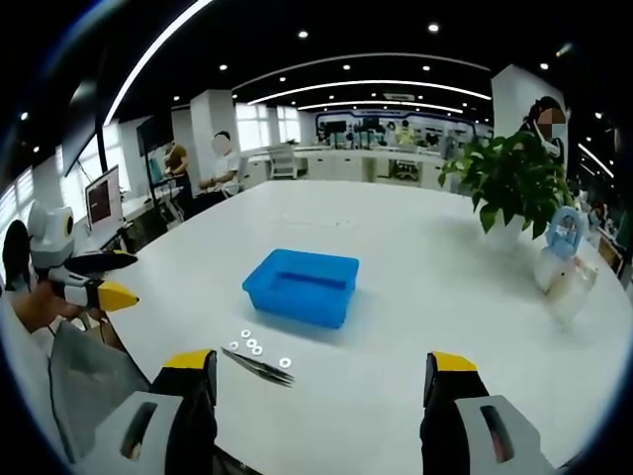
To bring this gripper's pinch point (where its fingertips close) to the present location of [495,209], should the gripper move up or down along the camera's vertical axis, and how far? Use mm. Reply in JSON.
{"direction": "up", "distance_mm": 161}

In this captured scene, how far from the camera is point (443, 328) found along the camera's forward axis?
10.75 inches

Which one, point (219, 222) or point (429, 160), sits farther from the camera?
point (429, 160)

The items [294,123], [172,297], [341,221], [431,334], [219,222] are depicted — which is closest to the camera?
[431,334]

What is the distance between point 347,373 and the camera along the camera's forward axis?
9.23 inches

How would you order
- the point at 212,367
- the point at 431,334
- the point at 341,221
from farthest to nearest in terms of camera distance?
the point at 341,221
the point at 431,334
the point at 212,367

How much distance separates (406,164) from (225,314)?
5.00 m

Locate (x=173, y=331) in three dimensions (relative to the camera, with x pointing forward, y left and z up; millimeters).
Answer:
(292, 266, -144)

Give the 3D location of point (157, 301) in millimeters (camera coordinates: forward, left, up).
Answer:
(358, 365, -111)

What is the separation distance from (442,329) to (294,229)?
471 millimetres

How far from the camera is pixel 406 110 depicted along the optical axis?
431.3 centimetres

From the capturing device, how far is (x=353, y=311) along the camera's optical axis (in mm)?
328

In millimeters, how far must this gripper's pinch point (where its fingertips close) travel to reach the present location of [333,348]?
164

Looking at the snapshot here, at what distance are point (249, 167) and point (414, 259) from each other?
10.876 ft

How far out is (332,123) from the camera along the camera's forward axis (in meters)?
4.86

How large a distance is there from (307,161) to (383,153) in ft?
3.76

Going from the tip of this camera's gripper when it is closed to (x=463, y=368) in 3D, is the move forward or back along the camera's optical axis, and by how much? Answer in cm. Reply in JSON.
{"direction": "back", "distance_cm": 3.2}

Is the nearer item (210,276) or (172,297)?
(172,297)

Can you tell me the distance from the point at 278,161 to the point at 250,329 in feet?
10.08

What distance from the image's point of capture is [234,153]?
2.11 m

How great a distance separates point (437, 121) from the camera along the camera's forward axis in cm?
412.2

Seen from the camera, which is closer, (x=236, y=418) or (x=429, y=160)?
(x=236, y=418)

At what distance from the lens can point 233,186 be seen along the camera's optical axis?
210.3 cm

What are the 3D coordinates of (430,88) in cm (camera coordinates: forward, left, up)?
(323.9, -261.3, 384.1)

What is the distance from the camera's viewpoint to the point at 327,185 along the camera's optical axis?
3.448 ft

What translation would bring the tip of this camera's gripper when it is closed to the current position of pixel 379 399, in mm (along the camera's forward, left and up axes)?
(72, -68, -115)

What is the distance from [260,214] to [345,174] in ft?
7.16
